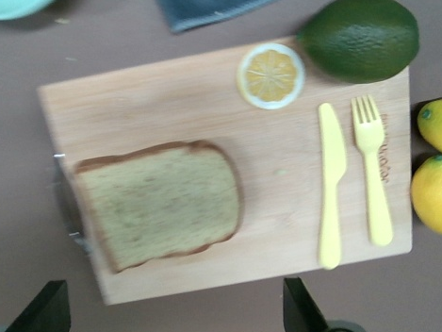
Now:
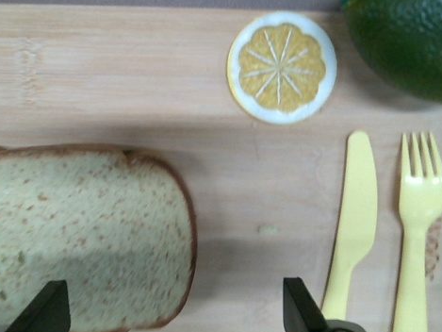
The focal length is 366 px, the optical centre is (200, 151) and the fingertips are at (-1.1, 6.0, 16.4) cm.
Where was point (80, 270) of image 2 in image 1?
[177, 215]
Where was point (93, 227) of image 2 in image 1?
[179, 190]
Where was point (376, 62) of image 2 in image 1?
[322, 68]
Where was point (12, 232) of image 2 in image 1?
[135, 202]
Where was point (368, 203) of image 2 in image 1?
[338, 144]
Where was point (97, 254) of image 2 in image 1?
[185, 205]
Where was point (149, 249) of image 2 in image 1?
[214, 196]
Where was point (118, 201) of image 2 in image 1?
[190, 173]
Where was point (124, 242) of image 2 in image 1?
[199, 195]
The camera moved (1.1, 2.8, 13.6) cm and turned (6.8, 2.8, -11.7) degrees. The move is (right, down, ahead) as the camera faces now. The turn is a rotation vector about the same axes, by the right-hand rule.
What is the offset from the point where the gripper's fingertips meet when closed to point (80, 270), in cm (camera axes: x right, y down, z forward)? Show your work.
Match in image 1: (177, 215)
Lens distortion: small
With the camera's turn undone = (177, 215) rotated by (-6.8, -2.8, 11.7) degrees = (141, 253)
Shift in x = 141 - 80 = 61 px
Pixels from centre = 141 - 200 = -59 px
Depth = (focal length * move right - pixels from centre * move ahead) / shift = (366 * 1.1 - (-59) * 13.6) / 61 = (402.6 - (-802.4)) / 61 = 1205 / 61 = 19.8 cm
Right of the camera = (x - centre x) * depth / focal length = (80 - 200) * 19.8 / 366 = -6.5 cm
Down from the camera = (y - centre y) * depth / focal length = (270 - 151) * 19.8 / 366 = 6.4 cm
From the fingertips = (right, down, depth) - fingertips = (-6.5, 6.4, 19.8) - (-1.1, 6.0, 16.4) = (-5.4, 0.4, 3.4) cm
Would closing now pinch that exact spot? no
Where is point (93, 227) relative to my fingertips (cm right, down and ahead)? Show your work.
Match in image 1: (179, 190)
Lens distortion: small
With the camera's turn undone = (179, 190) rotated by (-6.8, -2.8, 11.7) degrees = (148, 228)
Shift in x = 148 - 93 = 55 px
Pixels from centre = 148 - 200 = -52 px
Depth = (focal length * move right - pixels from centre * move ahead) / shift = (366 * 1.1 - (-52) * 13.6) / 55 = (402.6 - (-707.2)) / 55 = 1109.8 / 55 = 20.2 cm
Right of the camera = (x - centre x) * depth / focal length = (93 - 200) * 20.2 / 366 = -5.9 cm
Down from the camera = (y - centre y) * depth / focal length = (227 - 151) * 20.2 / 366 = 4.2 cm
From the fingertips = (right, down, depth) - fingertips = (-5.9, 4.2, 20.2) - (-1.1, 6.0, 16.4) = (-4.8, -1.8, 3.8) cm
Would closing now pinch that exact spot? no
